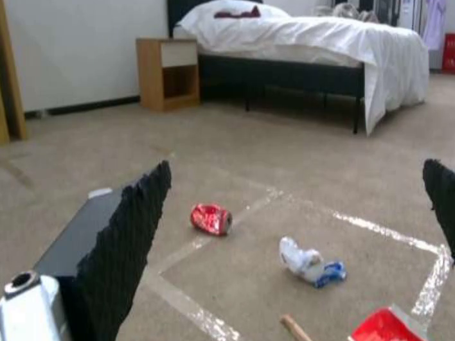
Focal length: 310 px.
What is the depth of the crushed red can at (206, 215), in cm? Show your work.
True size ≈ 14.0 cm
Endpoints: (192, 210), (231, 226)
Size in pixels = √((231 - 192)² + (226 - 210)²) = 42 px
Depth = focal length · true size / size in pixels = 310 · 14.0 / 42 = 103.3 cm
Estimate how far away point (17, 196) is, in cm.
123.0
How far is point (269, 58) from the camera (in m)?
2.429
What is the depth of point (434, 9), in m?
4.089
